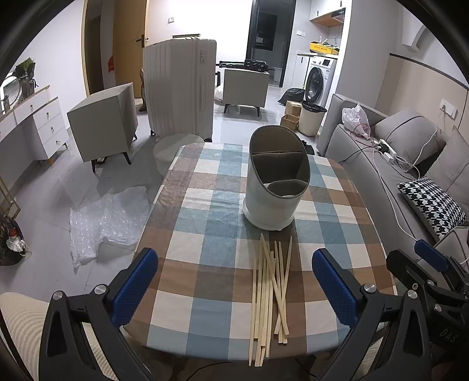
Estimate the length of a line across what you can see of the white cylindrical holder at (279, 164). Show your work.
Physical size ≈ 19.9 cm
Edge pixels: (271, 230), (283, 126)
Size in pixels = √((283 - 271)² + (230 - 126)²) = 105 px
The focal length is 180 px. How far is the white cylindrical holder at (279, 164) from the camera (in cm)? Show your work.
Distance = focal length × physical size / size in pixels = 180 × 19.9 / 105 = 34.1 cm
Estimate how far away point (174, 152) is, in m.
0.816
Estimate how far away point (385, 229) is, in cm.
52.1
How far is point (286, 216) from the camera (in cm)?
32.7
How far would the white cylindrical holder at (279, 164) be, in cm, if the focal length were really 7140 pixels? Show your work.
Distance = focal length × physical size / size in pixels = 7140 × 19.9 / 105 = 1353.2 cm
